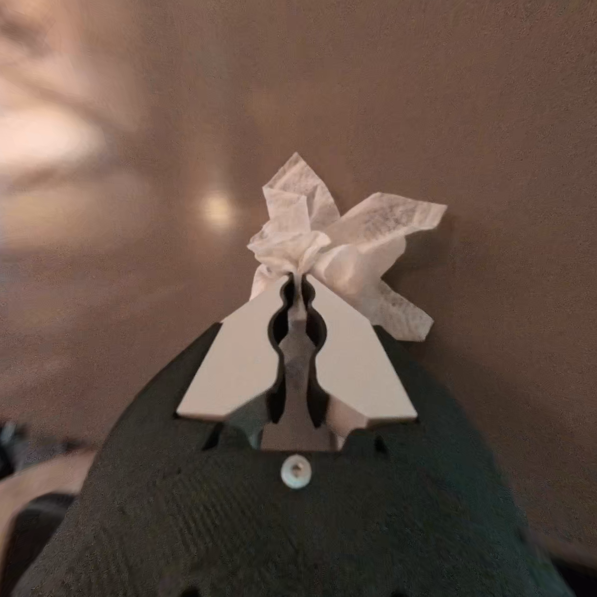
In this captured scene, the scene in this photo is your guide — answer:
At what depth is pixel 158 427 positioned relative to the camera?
61mm

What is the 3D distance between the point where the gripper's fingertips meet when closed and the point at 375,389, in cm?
9.4

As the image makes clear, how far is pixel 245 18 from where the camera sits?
0.158m

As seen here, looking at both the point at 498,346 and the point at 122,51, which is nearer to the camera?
the point at 498,346

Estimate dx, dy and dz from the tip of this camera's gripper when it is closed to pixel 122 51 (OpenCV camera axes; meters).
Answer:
(-0.131, -0.169, 0.033)

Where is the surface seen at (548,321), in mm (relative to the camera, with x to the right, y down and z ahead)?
(125, 12, 126)

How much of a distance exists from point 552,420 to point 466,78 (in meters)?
0.180

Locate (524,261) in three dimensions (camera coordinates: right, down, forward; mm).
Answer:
(115, -19, 127)

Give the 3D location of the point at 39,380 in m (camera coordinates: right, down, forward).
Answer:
(-0.254, 0.080, 0.246)

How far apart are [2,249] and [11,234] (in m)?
0.022

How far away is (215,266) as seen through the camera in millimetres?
179

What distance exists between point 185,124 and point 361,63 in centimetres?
12.0

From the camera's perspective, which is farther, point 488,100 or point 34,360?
point 34,360

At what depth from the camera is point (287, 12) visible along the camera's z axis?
5.95 inches

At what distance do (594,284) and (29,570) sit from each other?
0.207 m

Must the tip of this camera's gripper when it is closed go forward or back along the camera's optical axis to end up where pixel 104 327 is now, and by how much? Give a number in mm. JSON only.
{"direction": "forward", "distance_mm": 62}

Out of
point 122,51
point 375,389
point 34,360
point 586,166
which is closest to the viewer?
point 375,389

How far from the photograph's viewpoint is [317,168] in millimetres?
154

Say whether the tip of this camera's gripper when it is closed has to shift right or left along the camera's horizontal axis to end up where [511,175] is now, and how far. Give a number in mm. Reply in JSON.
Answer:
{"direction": "right", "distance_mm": 107}

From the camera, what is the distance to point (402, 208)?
0.138 meters

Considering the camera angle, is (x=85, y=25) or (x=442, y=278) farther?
(x=85, y=25)

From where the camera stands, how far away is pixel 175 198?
0.184 m

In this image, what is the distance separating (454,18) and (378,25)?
0.123 ft

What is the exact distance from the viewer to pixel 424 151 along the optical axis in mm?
137

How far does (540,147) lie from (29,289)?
1.305ft

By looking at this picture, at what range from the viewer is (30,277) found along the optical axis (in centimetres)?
23.7

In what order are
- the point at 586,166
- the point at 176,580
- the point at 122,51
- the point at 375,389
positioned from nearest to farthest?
the point at 176,580
the point at 375,389
the point at 586,166
the point at 122,51
